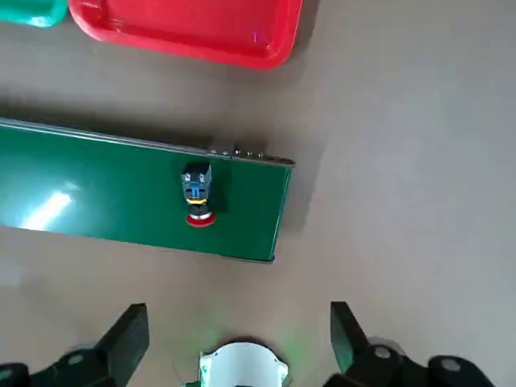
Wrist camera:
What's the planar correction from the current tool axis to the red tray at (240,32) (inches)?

0.6 inches to the left and 9.0 inches up

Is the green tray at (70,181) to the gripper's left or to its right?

left

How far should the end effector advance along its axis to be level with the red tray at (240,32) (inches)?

approx. 10.3 inches

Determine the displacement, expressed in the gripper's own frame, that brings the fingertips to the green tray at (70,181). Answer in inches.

9.6 inches to the left, 1.7 inches up and 10.3 inches forward

